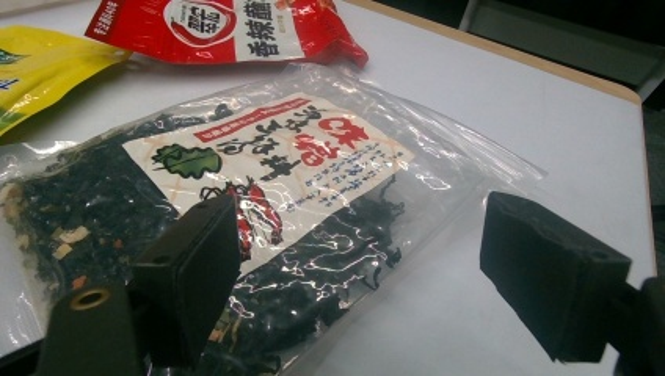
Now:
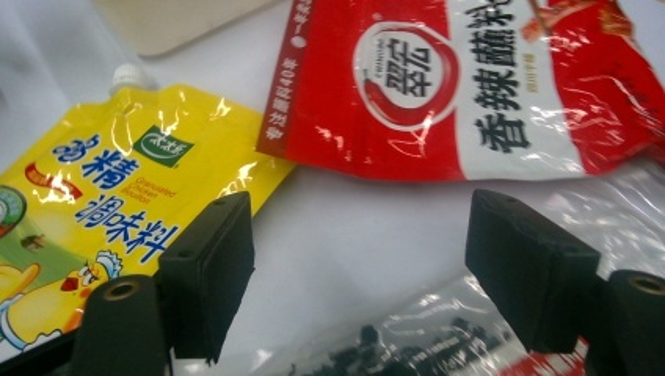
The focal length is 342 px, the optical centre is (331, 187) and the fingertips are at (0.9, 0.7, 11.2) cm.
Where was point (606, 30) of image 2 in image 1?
[321, 6]
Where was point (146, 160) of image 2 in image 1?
out of view
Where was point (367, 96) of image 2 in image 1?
[174, 29]
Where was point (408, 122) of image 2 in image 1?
[202, 44]
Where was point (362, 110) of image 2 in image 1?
[170, 34]
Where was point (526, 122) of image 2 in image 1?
[279, 46]
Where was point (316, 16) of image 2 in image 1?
out of view
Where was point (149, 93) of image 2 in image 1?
out of view
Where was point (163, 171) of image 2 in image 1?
[3, 65]
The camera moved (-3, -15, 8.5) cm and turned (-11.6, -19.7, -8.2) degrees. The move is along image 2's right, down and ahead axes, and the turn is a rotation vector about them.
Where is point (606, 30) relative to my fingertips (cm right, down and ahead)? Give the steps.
Match in image 1: (321, 6)
Lens distortion: small
With the camera's turn undone = (321, 6) rotated by (11.6, 19.7, 8.2) degrees = (489, -103)
Disparity in y = -103 - 30 = -133 px
Pixels from centre = -103 - 187 = -290 px
Depth = (focal length * move down - pixels from centre * move ahead) / disparity = (342 * (-15) - (-290) * 8.5) / (-133) = (-5130 - (-2465)) / (-133) = -2665 / (-133) = 20.0 cm
Right of the camera ~ 16.2 cm
Down from the camera ~ -9.3 cm
From the fingertips = (right, down, depth) - fingertips = (16.2, -9.3, 20.0) - (0.9, 0.7, 11.2) = (15.3, -10.0, 8.8) cm
Is that point where the fingertips would close? no
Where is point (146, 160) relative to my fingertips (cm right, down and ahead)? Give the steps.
Match in image 1: out of view, so can't triangulate
Estimated depth ~ 18.6 cm
Right of the camera = (x - centre x) * depth / focal length = (146 - 331) * 18.6 / 342 = -10.1 cm
Down from the camera = (y - centre y) * depth / focal length = (160 - 187) * 18.6 / 342 = -1.5 cm
From the fingertips = (right, down, depth) - fingertips = (-10.1, -1.5, 18.6) - (0.9, 0.7, 11.2) = (-11.0, -2.2, 7.4) cm
Is that point where the fingertips would close? no
